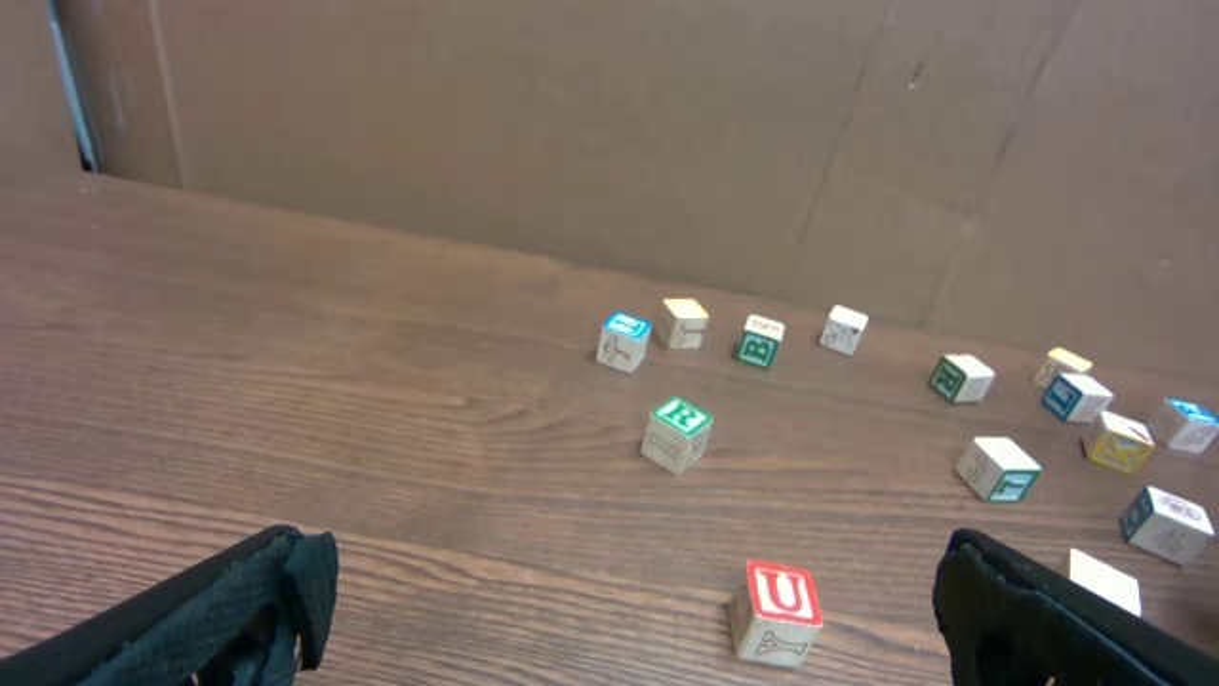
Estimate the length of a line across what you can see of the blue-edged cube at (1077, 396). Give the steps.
Real span ≈ 4.3 cm
Endpoints: (1061, 417), (1093, 377)
Span in pixels = √((1093 - 1061)² + (417 - 377)²) = 51 px
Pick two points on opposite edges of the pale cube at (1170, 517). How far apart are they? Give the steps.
Real span ≈ 3.7 cm
Endpoints: (1156, 552), (1179, 498)
Span in pixels = √((1179 - 1156)² + (552 - 498)²) = 59 px
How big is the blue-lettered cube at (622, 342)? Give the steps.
Real span ≈ 3.9 cm
Endpoints: (615, 366), (631, 315)
Span in pixels = √((631 - 615)² + (366 - 315)²) = 53 px
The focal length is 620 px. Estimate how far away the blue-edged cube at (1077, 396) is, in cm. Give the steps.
Depth = focal length · real span / span in pixels = 620 · 4.3 / 51 = 52.3 cm
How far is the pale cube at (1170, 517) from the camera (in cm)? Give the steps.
Depth = focal length · real span / span in pixels = 620 · 3.7 / 59 = 38.9 cm
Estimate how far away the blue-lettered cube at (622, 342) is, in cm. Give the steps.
Depth = focal length · real span / span in pixels = 620 · 3.9 / 53 = 45.6 cm
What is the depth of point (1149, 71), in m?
0.499
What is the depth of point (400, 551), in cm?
29.1
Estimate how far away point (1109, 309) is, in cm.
60.4
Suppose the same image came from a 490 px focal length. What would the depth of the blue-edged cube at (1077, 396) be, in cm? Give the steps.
Depth = focal length · real span / span in pixels = 490 · 4.3 / 51 = 41.3 cm
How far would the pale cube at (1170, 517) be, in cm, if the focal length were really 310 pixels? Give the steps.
Depth = focal length · real span / span in pixels = 310 · 3.7 / 59 = 19.4 cm
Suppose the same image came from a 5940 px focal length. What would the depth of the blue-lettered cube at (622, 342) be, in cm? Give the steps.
Depth = focal length · real span / span in pixels = 5940 · 3.9 / 53 = 437.1 cm
